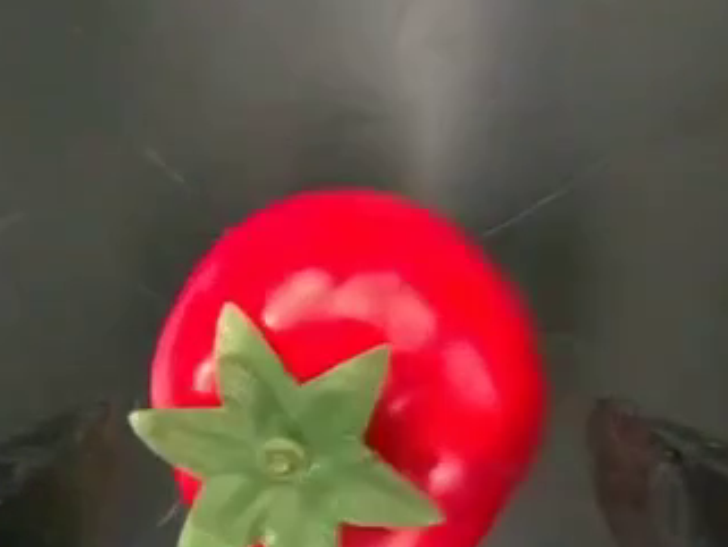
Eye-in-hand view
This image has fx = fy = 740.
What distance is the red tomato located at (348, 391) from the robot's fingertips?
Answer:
0.010m
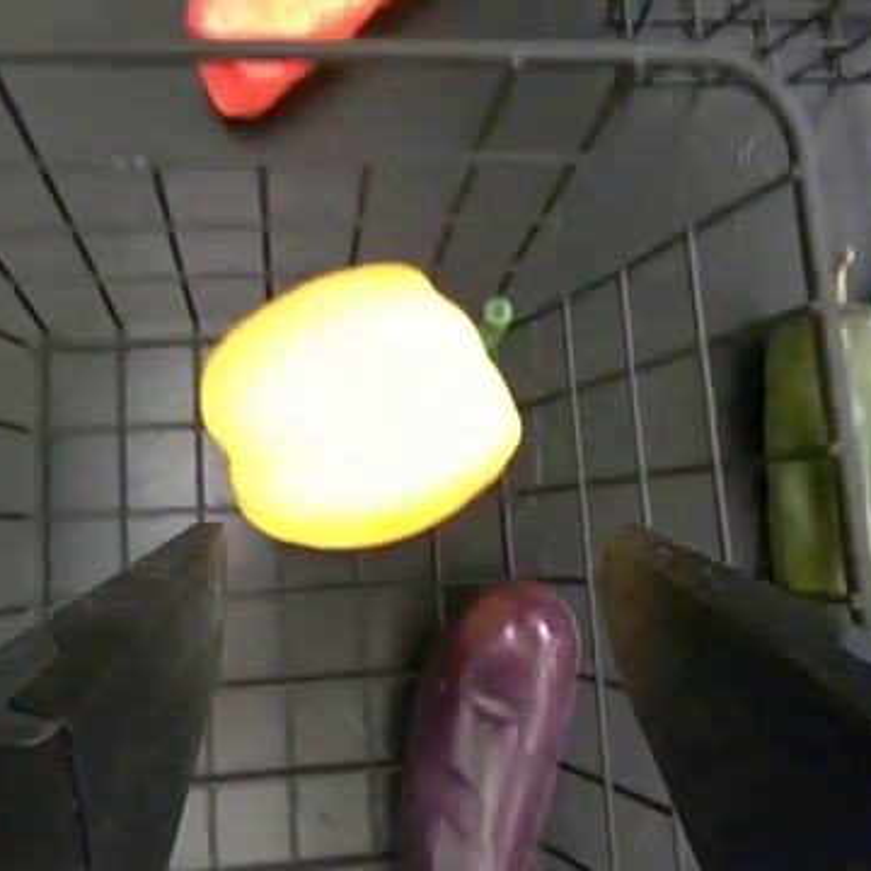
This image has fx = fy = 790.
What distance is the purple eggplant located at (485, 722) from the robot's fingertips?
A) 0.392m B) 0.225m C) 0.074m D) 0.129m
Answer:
D) 0.129m
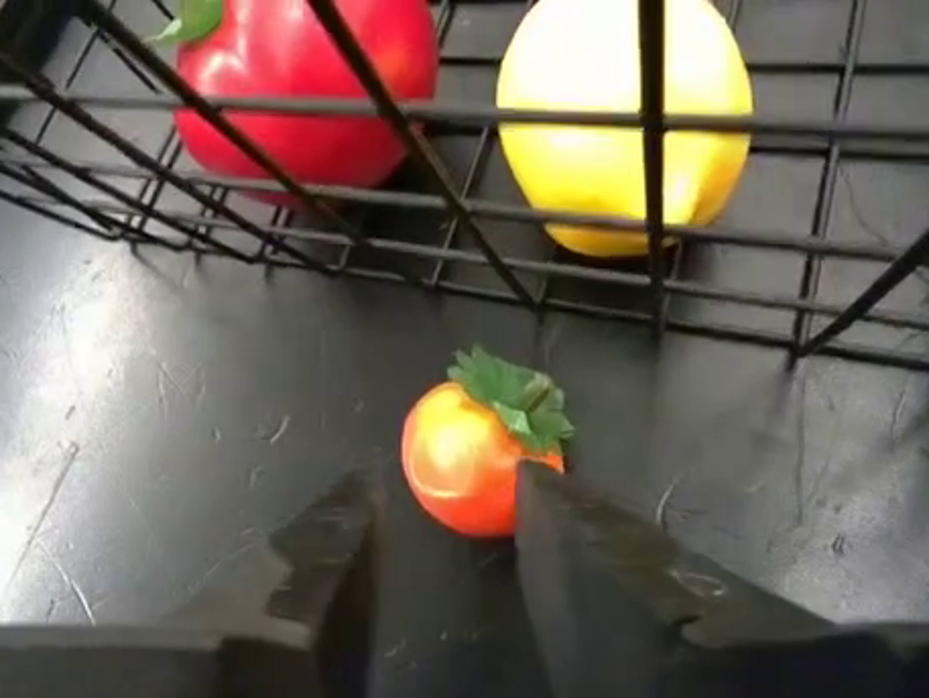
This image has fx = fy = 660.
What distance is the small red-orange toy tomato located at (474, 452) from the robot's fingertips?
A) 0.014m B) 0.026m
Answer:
A) 0.014m
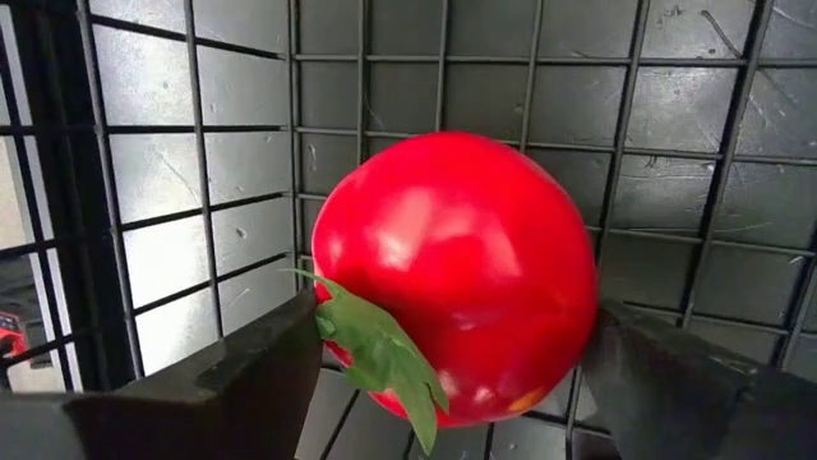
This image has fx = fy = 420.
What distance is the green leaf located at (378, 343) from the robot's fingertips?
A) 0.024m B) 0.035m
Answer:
B) 0.035m
